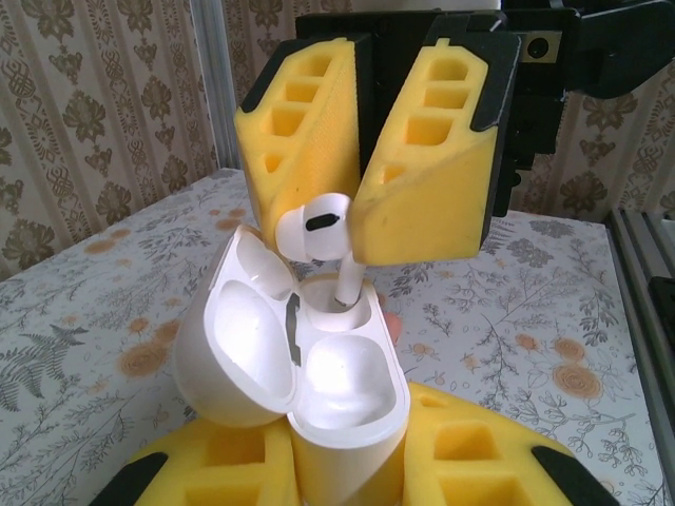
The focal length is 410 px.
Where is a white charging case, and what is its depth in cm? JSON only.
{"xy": [268, 350], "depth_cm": 7.1}
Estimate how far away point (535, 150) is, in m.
0.140
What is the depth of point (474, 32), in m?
0.112
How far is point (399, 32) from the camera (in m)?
0.132
